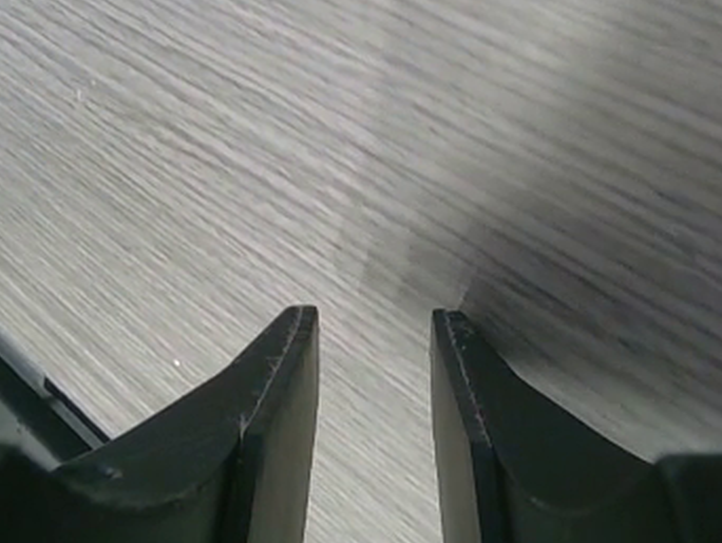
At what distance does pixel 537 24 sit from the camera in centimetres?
11.6

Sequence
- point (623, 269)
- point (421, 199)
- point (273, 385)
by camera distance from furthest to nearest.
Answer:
point (421, 199) > point (623, 269) > point (273, 385)

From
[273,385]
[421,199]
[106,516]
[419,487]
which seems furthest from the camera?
[419,487]

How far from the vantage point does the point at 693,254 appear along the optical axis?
114 millimetres

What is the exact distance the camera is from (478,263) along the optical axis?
0.141m

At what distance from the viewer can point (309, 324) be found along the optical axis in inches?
5.25

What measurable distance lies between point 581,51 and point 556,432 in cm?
5.5

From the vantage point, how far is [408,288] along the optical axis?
0.155m

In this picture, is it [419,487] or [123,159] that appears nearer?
[419,487]

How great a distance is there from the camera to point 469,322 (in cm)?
13.3

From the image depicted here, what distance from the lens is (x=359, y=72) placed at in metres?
0.142

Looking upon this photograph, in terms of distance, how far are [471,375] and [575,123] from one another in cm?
4.0

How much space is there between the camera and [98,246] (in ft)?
0.751

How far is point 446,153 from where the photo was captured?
13.6 centimetres

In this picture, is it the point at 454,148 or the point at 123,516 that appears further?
the point at 454,148

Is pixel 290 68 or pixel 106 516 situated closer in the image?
pixel 106 516

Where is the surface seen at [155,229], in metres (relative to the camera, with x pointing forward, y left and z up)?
(0.206, 0.051, 0.011)

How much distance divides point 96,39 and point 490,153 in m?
0.109

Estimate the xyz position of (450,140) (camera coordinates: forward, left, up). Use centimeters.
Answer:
(13.5, -1.5, 2.2)

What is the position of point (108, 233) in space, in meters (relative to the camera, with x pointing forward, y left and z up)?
(0.223, 0.067, 0.010)

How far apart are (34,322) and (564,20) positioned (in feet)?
0.720

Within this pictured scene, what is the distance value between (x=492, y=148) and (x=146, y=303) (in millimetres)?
124

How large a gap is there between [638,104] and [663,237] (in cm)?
1.9
